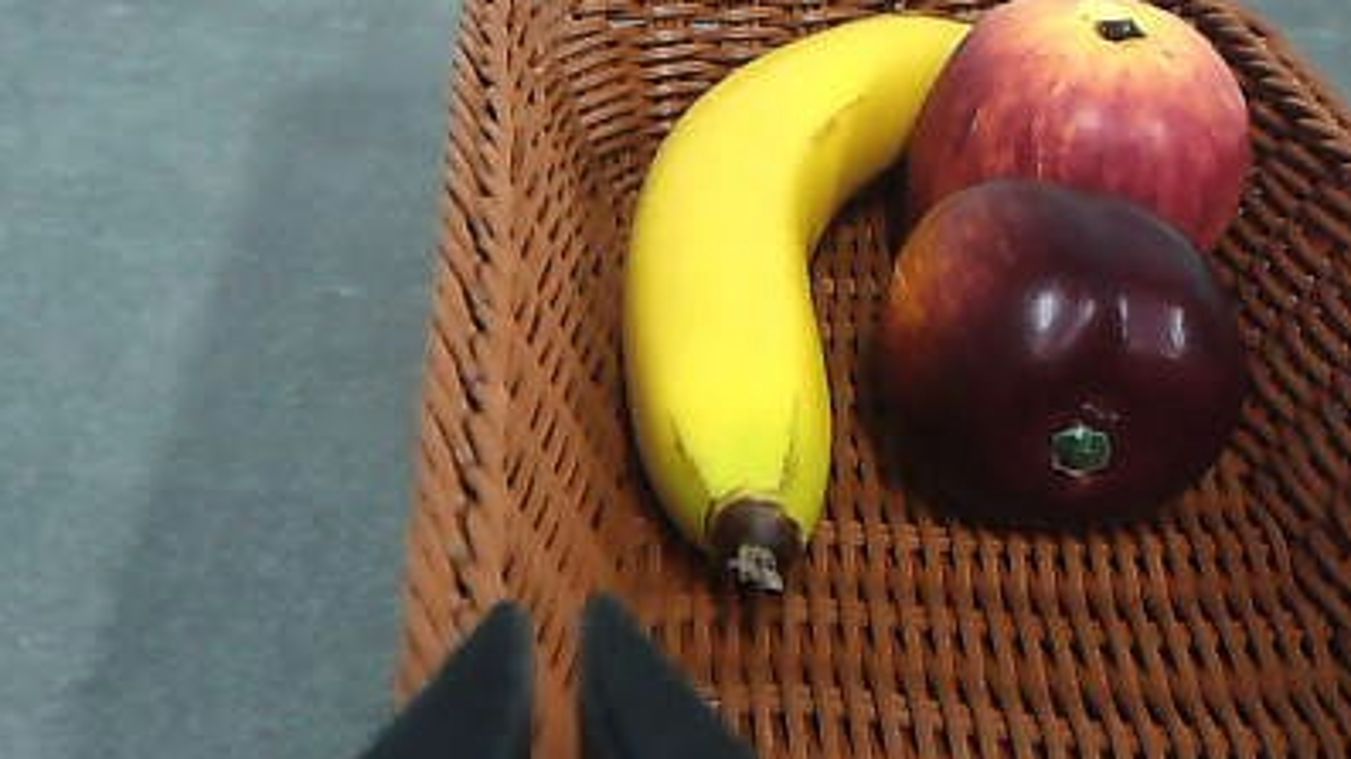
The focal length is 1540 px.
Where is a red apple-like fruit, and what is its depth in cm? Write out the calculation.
Pixel: (1080, 86)
Endpoints: (928, 98), (1246, 128)
Span in the image = √((1246 − 928)² + (128 − 98)²) = 319 px
True span ≈ 6.4 cm
Depth = focal length × true span / span in the image = 1540 × 6.4 / 319 = 30.9 cm
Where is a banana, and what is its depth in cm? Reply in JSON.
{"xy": [723, 365], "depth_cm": 26.9}
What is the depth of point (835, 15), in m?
0.393
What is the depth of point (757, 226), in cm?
30.5
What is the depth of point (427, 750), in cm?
9.6
